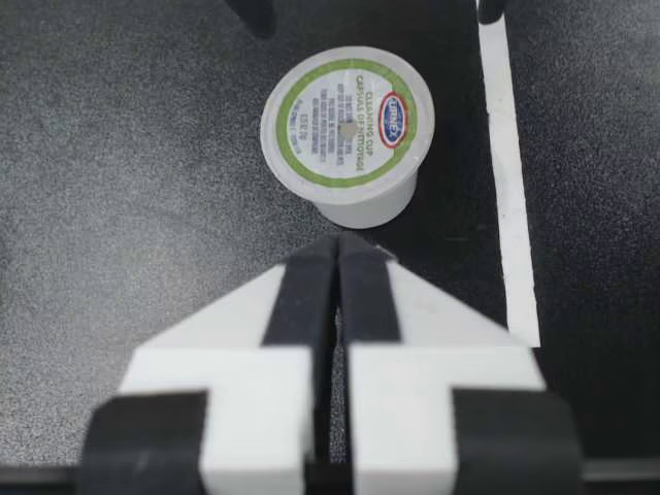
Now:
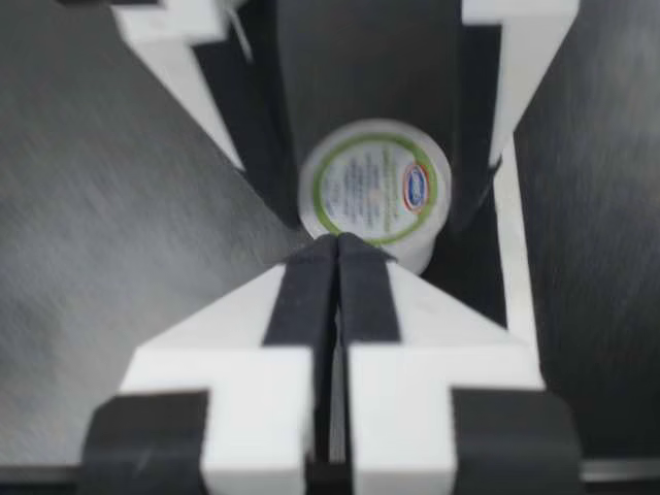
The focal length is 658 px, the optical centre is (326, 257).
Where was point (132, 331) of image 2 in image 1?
[93, 263]
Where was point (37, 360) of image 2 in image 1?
out of view
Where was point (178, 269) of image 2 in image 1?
[141, 195]
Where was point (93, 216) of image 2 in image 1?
[46, 139]
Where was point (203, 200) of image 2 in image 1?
[166, 119]
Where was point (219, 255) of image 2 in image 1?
[184, 178]
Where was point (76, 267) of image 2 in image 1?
[31, 196]
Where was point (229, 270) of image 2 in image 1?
[196, 195]
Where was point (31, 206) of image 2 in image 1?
out of view
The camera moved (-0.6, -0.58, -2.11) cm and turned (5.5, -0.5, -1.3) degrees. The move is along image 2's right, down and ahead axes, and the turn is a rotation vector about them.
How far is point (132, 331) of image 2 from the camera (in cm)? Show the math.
Match in image 1: (93, 263)
Lens distortion: small
Without the rotation = (93, 263) rotated by (-5.5, 0.5, 1.3) degrees = (97, 321)
Disparity in x = 97 - 132 = -35 px
Pixels from centre = 97 - 326 = -229 px
Depth = (focal length · move right - pixels from centre · move ahead) / disparity = (658 · (-0.6) - (-229) · (-2.11)) / (-35) = (-394.8 - 483.19) / (-35) = -877.99 / (-35) = 25.1 cm
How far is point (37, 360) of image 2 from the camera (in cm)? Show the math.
Match in image 1: out of view, so can't triangulate
Depth ≈ 26.2 cm
